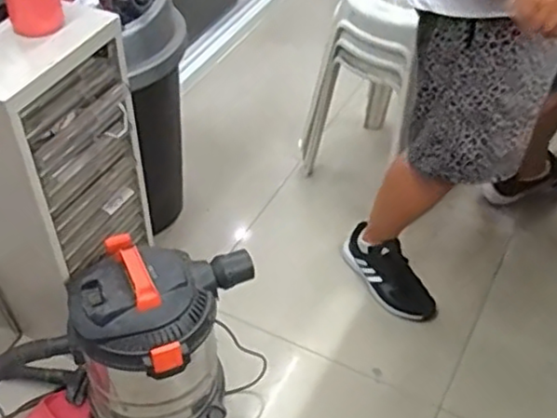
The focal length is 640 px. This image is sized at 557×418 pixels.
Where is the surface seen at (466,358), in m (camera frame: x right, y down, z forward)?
(0.407, 0.333, 1.439)

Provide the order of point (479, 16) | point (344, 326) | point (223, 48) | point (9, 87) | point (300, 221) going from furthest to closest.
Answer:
point (223, 48)
point (300, 221)
point (344, 326)
point (479, 16)
point (9, 87)

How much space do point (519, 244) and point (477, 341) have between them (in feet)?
1.208

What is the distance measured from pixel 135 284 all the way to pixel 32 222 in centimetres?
46.5

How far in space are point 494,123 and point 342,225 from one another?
22.73 inches

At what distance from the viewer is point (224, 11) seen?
260.7cm

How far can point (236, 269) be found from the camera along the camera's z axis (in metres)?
1.161

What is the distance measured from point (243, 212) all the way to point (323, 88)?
0.392 meters

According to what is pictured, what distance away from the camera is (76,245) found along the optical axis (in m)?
1.195

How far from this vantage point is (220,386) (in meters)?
1.299

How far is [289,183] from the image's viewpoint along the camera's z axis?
1.850m

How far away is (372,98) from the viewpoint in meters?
2.009

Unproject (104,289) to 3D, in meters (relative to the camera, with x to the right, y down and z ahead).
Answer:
(-0.301, 0.140, 1.070)

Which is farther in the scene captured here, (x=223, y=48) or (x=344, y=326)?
(x=223, y=48)

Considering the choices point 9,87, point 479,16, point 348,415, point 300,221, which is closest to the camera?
point 9,87

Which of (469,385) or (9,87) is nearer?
(9,87)

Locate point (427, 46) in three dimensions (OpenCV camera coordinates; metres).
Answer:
(0.240, -0.263, 1.141)

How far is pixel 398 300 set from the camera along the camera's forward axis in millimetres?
1516

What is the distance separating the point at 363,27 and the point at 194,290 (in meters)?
0.763

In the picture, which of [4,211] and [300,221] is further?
[300,221]

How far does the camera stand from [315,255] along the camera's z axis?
5.316 feet

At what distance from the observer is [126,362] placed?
3.389ft

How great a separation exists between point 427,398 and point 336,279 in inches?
13.87
